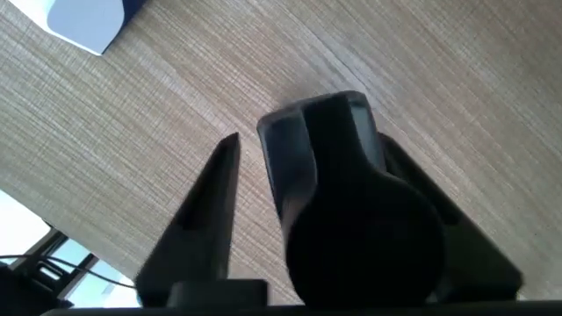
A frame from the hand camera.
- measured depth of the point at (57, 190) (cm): 17.4
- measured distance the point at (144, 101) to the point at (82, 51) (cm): 4.4
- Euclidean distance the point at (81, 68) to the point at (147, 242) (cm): 11.1
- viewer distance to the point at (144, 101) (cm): 16.8
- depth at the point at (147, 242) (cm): 18.0
